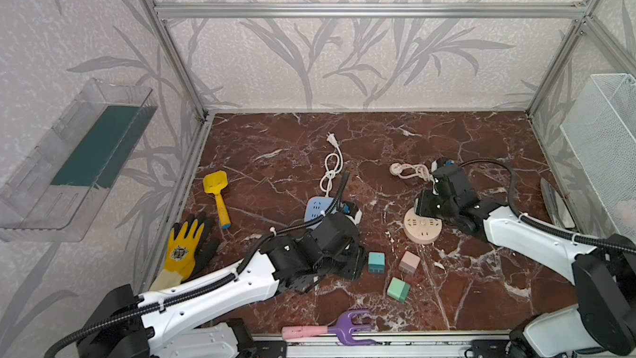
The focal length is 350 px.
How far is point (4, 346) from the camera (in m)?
0.573
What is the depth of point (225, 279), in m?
0.490
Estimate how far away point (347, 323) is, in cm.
79.4
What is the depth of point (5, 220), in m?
0.573
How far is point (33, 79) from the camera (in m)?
0.624
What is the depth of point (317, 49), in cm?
109.3
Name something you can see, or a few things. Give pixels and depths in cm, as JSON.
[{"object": "white power cord with plug", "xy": [333, 162], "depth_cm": 109.7}, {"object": "pink item in basket", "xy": [627, 211], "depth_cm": 76.1}, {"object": "yellow toy shovel", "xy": [213, 183], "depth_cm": 102.6}, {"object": "green sponge in bin", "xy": [100, 157], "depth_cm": 64.1}, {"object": "purple pink toy rake", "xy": [345, 327], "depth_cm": 78.6}]
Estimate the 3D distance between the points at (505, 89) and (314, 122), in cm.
68.3
